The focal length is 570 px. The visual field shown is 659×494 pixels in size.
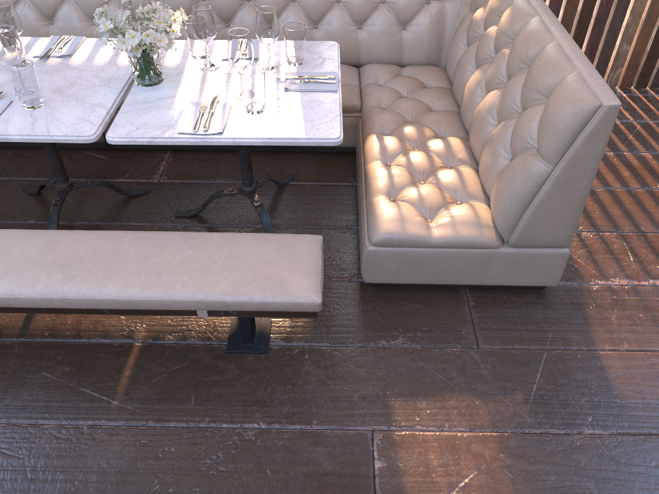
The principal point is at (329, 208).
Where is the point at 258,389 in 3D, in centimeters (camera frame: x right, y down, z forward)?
(-24, 61, 192)

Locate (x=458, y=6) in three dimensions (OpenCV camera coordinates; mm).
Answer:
(681, -1066, 3005)

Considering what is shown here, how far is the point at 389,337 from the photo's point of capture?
6.88ft

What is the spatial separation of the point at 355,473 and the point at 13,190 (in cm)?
210

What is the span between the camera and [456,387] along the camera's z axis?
1937mm

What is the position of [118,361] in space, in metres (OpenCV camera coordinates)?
(-0.74, 0.54, 2.01)

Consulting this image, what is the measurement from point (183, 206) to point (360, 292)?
0.96 metres

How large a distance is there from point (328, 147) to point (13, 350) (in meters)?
1.69

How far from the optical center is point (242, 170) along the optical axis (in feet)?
7.98

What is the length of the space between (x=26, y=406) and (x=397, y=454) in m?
1.21

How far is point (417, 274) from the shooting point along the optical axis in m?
2.19

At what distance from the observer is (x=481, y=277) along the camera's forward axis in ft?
7.20

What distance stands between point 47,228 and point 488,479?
2.05 m

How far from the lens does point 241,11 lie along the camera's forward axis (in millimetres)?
3042

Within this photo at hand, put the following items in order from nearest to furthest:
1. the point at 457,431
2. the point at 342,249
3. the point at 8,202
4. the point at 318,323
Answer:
the point at 457,431 → the point at 318,323 → the point at 342,249 → the point at 8,202

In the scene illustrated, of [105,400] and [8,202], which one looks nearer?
[105,400]

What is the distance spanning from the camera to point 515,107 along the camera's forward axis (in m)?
2.17

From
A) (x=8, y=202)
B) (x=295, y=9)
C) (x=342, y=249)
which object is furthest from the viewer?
(x=295, y=9)

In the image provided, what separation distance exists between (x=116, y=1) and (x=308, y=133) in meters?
1.78

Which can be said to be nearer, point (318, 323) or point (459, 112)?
point (318, 323)

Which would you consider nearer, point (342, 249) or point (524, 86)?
point (524, 86)

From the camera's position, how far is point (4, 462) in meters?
1.72

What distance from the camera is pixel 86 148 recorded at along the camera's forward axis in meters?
3.02
